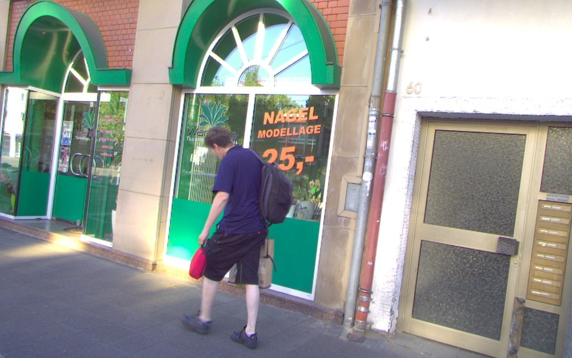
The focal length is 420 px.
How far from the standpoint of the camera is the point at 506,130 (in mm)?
3968

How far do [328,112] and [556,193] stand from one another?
24.4 ft

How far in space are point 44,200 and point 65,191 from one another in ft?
1.49

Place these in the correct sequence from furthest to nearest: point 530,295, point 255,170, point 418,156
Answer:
point 418,156
point 530,295
point 255,170

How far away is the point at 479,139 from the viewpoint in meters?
4.10

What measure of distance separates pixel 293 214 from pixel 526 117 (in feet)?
7.48

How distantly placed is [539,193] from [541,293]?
2.89 feet

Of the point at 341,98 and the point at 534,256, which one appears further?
the point at 341,98

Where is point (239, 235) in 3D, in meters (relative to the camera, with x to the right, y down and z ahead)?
(-0.38, 0.44, 3.42)

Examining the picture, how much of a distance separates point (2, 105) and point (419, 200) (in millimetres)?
7551

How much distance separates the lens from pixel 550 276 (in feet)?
12.2

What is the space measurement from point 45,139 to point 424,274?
876cm

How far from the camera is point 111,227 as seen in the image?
6.84 m

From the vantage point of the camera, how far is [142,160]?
5.85m

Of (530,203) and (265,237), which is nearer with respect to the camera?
(265,237)

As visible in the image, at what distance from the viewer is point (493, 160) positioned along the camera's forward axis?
13.1ft

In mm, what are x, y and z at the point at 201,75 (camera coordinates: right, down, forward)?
(-1095, -1296, 5585)

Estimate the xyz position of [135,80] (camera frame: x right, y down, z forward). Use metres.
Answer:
(-2.10, -1.33, 6.00)

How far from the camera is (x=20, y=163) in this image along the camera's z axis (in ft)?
24.6

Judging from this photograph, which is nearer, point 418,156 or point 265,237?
point 265,237

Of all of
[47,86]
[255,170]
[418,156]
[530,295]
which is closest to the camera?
[255,170]

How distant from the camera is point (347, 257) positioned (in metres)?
4.33

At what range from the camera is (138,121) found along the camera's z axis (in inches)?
234
